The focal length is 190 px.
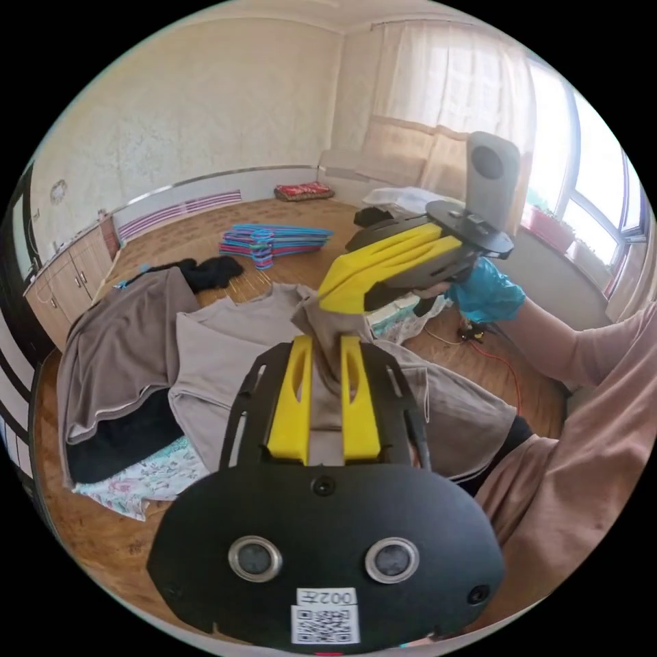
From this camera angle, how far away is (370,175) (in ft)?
5.594

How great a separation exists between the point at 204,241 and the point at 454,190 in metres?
1.952

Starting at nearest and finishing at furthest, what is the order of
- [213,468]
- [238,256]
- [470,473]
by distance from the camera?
1. [470,473]
2. [213,468]
3. [238,256]

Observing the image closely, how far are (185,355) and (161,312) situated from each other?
26.6 cm

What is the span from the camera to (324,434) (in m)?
0.318

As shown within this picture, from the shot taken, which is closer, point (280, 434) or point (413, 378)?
point (280, 434)

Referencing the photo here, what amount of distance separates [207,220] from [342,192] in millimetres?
1603

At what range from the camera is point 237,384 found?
0.371 m

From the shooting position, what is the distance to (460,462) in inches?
9.37

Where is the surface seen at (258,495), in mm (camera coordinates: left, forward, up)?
(21, 42, -47)

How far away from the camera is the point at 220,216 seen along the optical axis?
4.750 feet

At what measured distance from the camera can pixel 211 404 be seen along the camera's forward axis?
1.067ft

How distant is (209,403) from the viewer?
32.4cm

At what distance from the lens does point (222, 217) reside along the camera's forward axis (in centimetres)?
141.6

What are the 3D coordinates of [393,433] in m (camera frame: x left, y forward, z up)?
(-0.023, 0.065, -0.038)

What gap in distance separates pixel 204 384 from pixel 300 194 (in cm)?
229.9

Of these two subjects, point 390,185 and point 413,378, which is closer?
point 413,378

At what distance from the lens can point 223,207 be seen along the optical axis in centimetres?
171.3

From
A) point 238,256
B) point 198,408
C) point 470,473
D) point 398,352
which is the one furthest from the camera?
point 238,256

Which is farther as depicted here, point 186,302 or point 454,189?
point 454,189

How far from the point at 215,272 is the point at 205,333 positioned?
12.32 inches

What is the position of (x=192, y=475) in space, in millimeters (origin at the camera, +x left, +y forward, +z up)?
(460, 428, -472)

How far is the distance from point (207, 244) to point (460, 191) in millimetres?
1937
